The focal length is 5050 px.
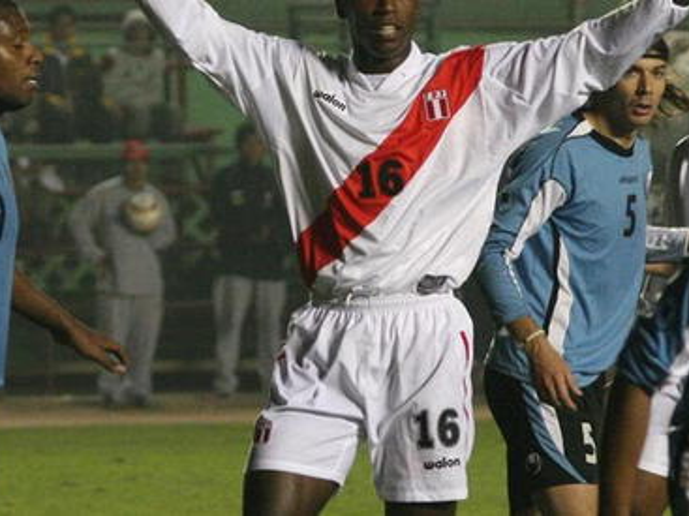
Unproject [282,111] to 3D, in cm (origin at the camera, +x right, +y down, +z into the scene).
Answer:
(-17, -41, 1401)

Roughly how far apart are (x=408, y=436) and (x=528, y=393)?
9.34ft

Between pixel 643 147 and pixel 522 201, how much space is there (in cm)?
101

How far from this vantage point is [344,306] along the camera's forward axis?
13602mm

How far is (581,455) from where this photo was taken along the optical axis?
1617 cm

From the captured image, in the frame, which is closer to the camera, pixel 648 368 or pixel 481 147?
pixel 648 368

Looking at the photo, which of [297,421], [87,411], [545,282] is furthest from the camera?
[87,411]

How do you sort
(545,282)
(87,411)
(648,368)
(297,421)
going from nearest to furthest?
1. (648,368)
2. (297,421)
3. (545,282)
4. (87,411)

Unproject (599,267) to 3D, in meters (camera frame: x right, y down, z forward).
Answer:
(0.83, 0.03, 16.43)

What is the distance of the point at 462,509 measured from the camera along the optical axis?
2433 centimetres

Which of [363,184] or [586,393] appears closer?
[363,184]

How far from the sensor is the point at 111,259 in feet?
120

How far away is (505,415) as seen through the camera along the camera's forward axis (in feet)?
54.1

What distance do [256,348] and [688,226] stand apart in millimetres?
20963

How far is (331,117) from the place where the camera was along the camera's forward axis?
13.8 metres

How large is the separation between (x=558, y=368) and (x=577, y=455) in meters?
1.48

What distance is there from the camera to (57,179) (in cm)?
3846

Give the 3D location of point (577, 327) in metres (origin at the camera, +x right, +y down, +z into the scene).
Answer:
(0.76, 0.23, 16.42)

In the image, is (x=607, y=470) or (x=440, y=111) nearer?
(x=607, y=470)

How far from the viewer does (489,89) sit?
1405cm

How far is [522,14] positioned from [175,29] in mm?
25481

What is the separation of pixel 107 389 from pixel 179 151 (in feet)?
10.8

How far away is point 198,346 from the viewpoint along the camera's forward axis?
38.2 metres
